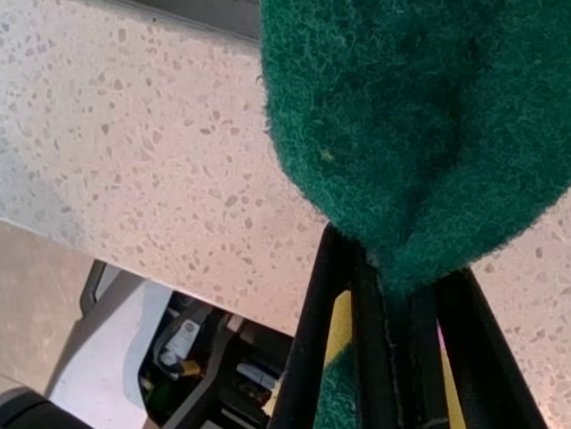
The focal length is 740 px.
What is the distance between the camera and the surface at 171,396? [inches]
43.3 inches.

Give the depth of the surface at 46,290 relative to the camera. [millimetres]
1491 millimetres.

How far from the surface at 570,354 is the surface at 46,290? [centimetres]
136.9 centimetres.

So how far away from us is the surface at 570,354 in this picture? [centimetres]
25.7 centimetres.

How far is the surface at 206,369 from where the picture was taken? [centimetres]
102.1 centimetres.

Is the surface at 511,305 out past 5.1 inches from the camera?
Yes.

